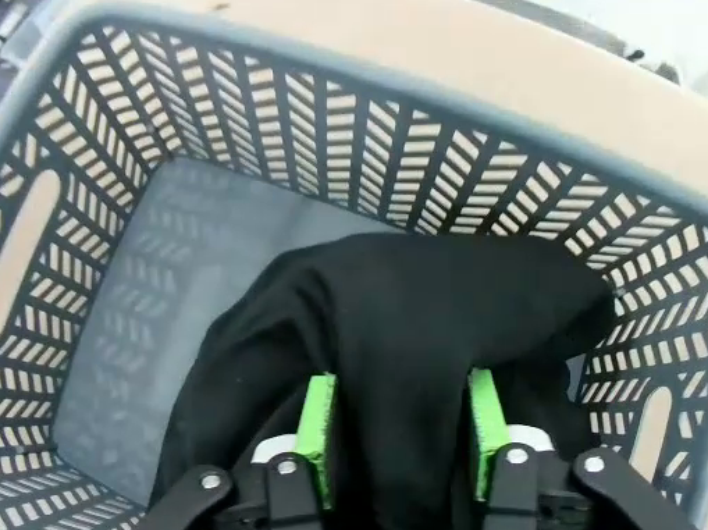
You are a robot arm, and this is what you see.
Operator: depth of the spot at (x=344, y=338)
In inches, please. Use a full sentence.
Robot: In camera coordinates, the spot at (x=344, y=338) has a depth of 5.6 inches.
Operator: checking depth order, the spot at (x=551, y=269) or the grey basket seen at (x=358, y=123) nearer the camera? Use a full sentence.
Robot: In the depth comparison of the spot at (x=551, y=269) and the grey basket seen at (x=358, y=123), the closer one is the spot at (x=551, y=269).
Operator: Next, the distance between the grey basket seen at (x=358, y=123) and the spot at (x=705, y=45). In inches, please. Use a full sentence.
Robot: The estimated distance from the spot at (x=705, y=45) to the grey basket seen at (x=358, y=123) is 57.4 inches.
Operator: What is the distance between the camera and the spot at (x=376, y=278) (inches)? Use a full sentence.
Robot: Looking through the camera, the spot at (x=376, y=278) is about 6.0 inches away.
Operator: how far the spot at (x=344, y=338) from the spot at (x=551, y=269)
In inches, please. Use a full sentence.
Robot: The 3D distance between the spot at (x=344, y=338) and the spot at (x=551, y=269) comes to 3.1 inches.
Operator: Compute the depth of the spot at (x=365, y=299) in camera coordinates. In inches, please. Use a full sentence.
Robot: The range from the camera to the spot at (x=365, y=299) is 5.8 inches.
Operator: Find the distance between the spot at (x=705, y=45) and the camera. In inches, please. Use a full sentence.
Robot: The camera is separated from the spot at (x=705, y=45) by 43.1 inches.
